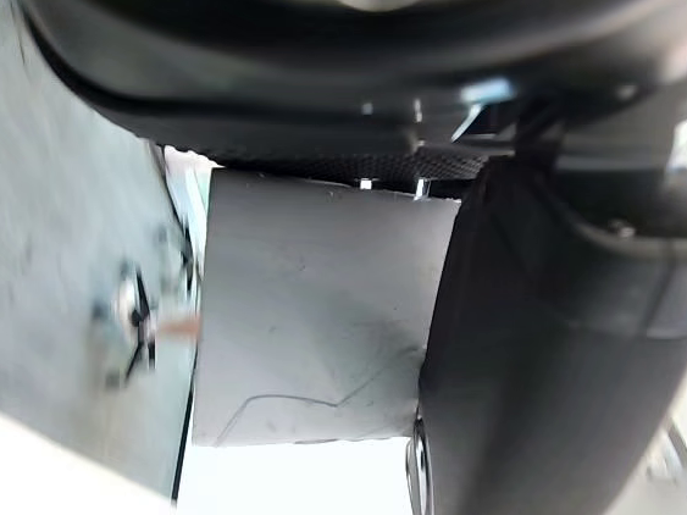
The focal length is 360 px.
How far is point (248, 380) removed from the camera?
78 millimetres

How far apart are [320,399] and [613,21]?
0.252ft

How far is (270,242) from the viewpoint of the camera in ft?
0.256

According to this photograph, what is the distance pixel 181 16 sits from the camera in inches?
1.65

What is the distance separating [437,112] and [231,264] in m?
0.051

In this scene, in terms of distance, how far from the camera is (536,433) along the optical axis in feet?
0.160

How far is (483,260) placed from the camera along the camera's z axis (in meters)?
0.052

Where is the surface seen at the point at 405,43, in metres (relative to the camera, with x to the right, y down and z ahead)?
(0.007, -0.023, 0.041)

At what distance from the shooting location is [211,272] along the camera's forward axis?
0.255ft

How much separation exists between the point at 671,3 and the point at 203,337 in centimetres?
8.6

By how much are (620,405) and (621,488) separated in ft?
0.060

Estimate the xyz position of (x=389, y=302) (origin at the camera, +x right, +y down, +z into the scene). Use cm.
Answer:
(1.0, 1.0, 7.8)

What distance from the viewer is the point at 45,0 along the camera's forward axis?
0.044 m

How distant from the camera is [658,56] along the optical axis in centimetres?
3.8

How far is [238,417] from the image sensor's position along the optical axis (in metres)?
0.080

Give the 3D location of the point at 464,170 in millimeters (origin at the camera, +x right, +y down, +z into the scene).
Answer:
(23, -16, 68)

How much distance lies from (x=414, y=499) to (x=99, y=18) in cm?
10.3

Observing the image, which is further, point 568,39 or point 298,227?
point 298,227

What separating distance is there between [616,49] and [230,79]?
0.142 feet

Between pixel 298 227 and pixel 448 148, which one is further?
pixel 298 227

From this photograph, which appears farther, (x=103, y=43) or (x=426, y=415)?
(x=426, y=415)
